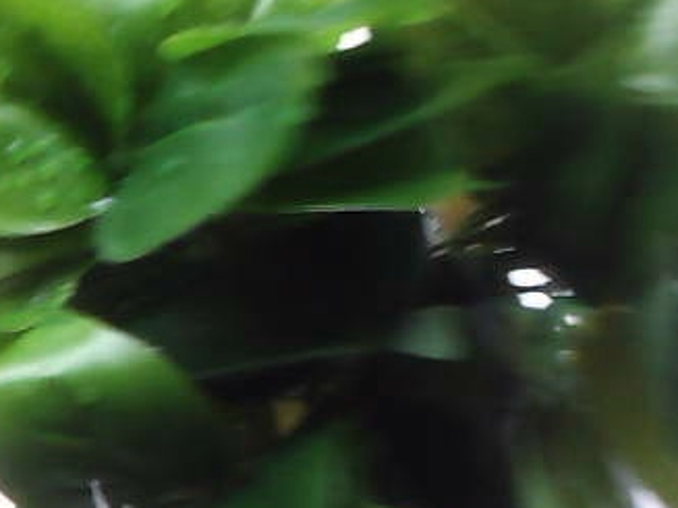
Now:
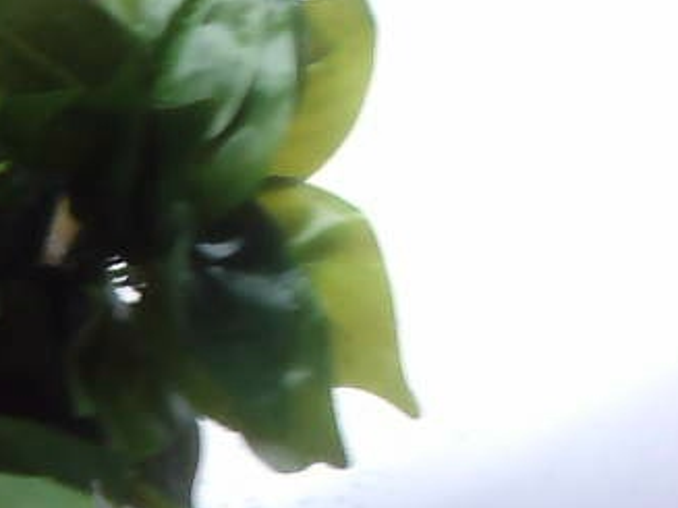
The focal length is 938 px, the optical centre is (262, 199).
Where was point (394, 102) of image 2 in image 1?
out of view
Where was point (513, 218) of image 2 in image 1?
out of view
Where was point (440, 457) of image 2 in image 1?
out of view
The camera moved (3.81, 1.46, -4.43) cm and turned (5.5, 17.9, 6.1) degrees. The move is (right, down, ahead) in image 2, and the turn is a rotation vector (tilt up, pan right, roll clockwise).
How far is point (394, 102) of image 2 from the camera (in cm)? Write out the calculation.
Match in image 1: out of view, so can't triangulate
Depth ≈ 60.2 cm
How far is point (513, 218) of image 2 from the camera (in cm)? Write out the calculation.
Match in image 1: out of view, so can't triangulate
Depth ≈ 54.0 cm
